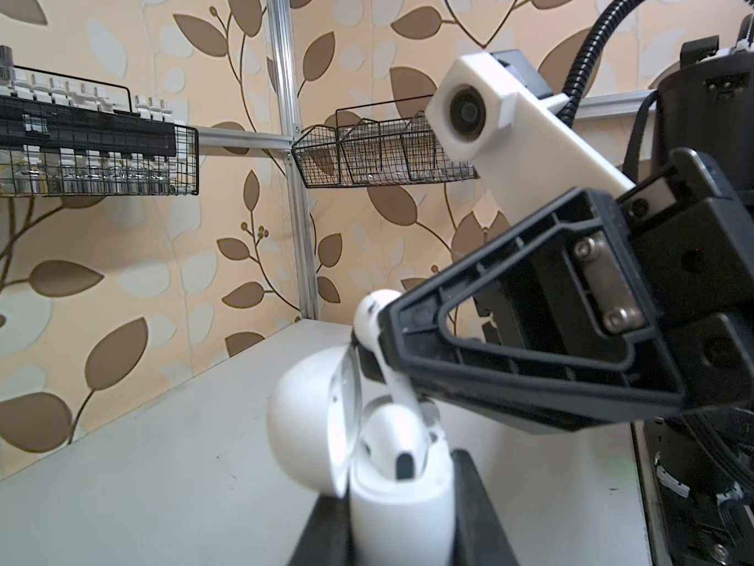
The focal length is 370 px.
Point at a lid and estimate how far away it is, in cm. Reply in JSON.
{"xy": [315, 400], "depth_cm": 7.6}
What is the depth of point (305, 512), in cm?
38.3
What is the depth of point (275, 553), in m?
0.341
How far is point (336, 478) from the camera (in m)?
0.071
